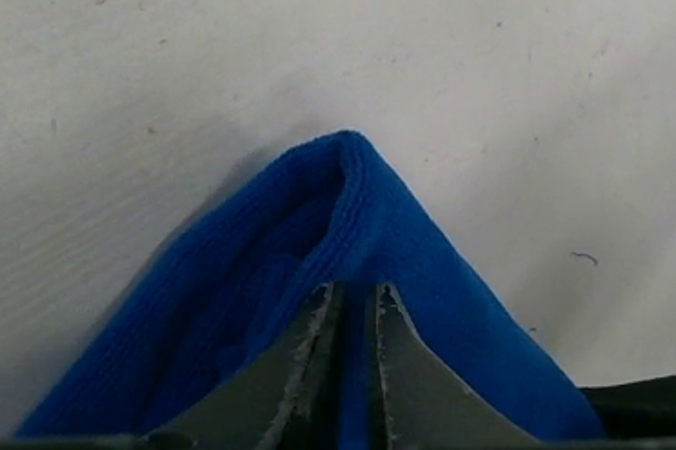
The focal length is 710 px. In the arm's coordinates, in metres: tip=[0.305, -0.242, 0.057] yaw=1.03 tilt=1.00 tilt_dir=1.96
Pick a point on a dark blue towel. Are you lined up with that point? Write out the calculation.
Dark blue towel: pixel (326, 213)
Going straight down, the gripper lands at: (293, 270)
Gap right in the picture: about 0.010 m
Gap up in the picture: about 0.013 m
Picture right, in the arm's axes = (cos(yaw), sin(yaw)) = (cos(1.03), sin(1.03)) = (0.515, 0.857)
Picture up, in the arm's axes = (-sin(yaw), cos(yaw)) = (-0.857, 0.515)
Move = gap right * picture right + gap up * picture up = 0.010 * (0.515, 0.857) + 0.013 * (-0.857, 0.515) = (-0.006, 0.015) m
Goal = tip + move = (0.305, -0.242) + (-0.006, 0.015) = (0.299, -0.227) m
Length of the move = sqrt((-0.006)^2 + 0.015^2) = 0.016 m
Lined up (within 0.02 m)? 0.016 < 0.02, so yes
